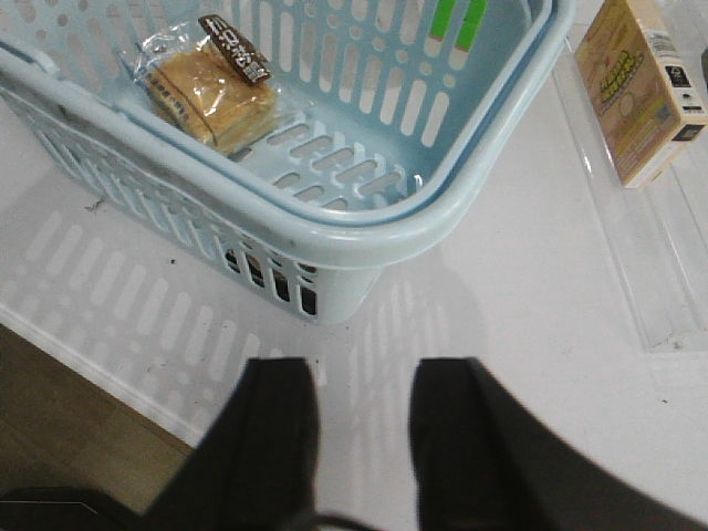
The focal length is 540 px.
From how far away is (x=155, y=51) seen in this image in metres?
0.451

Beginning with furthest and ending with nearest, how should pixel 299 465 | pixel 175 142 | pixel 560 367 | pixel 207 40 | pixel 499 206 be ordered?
pixel 499 206 > pixel 207 40 > pixel 560 367 > pixel 175 142 > pixel 299 465

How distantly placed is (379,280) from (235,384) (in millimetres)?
125

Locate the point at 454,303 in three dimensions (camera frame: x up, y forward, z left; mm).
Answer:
(-37, 397, -76)

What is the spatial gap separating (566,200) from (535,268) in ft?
0.242

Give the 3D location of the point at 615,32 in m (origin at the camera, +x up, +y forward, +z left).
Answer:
(0.184, 0.459, -0.222)

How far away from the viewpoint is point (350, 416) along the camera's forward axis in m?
0.352

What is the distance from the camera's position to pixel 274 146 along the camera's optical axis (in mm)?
440

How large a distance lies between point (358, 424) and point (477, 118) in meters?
0.209

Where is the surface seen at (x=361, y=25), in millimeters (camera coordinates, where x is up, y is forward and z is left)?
(157, 379, -7)

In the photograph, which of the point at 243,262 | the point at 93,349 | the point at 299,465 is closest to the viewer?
the point at 299,465

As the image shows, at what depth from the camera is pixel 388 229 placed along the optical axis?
203 mm

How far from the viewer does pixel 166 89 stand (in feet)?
1.283

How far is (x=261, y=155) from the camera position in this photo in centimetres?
43.4

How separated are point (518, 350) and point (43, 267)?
0.335 metres

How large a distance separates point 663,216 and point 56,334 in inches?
18.39

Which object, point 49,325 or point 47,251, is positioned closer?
point 49,325

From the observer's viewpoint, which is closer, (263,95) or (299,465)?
(299,465)

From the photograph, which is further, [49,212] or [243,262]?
[49,212]

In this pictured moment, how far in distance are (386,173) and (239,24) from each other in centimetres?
16.8

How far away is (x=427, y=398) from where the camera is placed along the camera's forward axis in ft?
0.327

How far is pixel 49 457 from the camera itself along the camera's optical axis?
99.1 centimetres

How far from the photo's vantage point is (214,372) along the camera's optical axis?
0.356 m
